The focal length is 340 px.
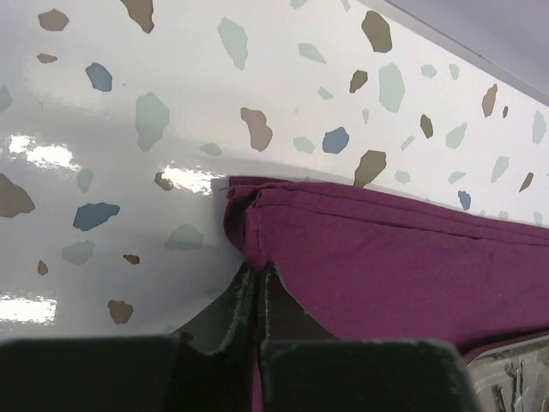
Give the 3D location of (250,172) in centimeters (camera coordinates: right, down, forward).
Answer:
(-1.3, -1.5, 14.5)

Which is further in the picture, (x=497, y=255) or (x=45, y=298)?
(x=497, y=255)

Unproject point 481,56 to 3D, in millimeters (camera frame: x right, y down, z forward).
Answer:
(120, -91, 197)

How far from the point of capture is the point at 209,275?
0.144 m

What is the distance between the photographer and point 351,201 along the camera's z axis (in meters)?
0.165

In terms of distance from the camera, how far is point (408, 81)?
17.5cm

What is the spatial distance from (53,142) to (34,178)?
0.014m

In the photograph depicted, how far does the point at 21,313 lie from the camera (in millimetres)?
117

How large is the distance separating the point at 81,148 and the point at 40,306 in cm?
5.9

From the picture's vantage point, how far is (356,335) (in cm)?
18.3

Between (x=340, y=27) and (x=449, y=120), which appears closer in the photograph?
(x=340, y=27)

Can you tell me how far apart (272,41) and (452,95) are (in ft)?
0.372

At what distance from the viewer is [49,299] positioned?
0.392 ft

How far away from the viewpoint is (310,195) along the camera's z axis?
155 millimetres

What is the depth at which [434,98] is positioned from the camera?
184 millimetres

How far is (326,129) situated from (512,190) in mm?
156

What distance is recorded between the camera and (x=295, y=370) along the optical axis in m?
0.031

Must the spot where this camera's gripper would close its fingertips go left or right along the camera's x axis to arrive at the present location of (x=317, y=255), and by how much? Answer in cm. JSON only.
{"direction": "right", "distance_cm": 2.6}

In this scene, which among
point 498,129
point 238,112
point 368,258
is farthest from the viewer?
point 498,129

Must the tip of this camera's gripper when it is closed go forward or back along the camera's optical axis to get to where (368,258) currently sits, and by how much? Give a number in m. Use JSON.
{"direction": "forward", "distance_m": 0.028}

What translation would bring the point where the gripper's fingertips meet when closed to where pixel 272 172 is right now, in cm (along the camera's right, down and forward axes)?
(0.5, -4.0, 0.1)

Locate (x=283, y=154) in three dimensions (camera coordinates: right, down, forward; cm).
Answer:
(0.2, -2.5, 15.0)

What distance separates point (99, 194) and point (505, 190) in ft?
0.793

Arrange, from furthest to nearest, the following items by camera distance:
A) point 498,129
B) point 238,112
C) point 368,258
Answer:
point 498,129 > point 368,258 > point 238,112

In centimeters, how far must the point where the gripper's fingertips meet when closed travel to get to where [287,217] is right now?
2.4

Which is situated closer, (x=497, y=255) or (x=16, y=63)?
(x=16, y=63)

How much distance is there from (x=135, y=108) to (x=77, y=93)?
0.73 inches
